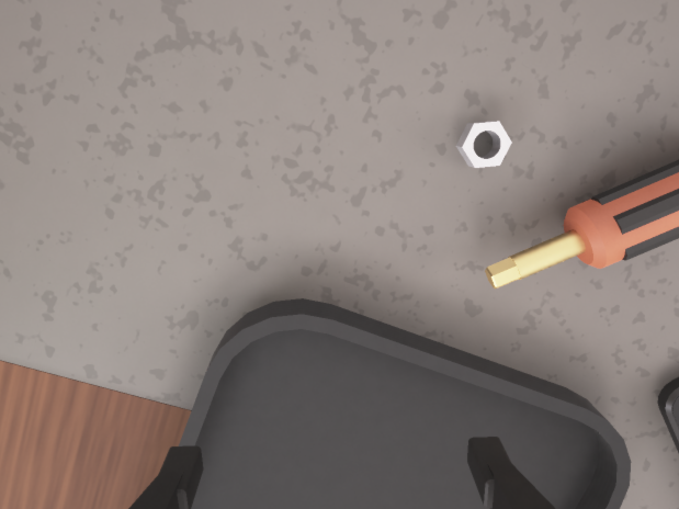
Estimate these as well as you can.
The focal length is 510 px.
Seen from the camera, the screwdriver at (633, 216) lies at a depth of 17.7 centimeters.
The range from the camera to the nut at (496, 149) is 18.9 centimeters.
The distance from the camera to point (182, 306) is 20.3 centimeters.
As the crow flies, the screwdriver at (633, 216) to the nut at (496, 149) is 5.2 centimeters.
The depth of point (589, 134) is 19.5 centimeters.
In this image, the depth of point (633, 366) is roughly 22.3 centimeters.
